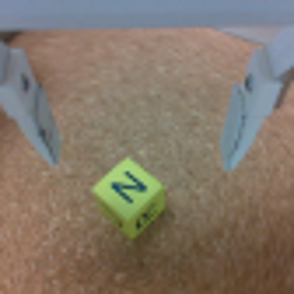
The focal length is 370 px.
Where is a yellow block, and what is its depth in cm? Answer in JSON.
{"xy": [127, 197], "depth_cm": 23.6}
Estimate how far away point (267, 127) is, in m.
0.302
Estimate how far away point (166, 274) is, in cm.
24.0
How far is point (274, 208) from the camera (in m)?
0.262
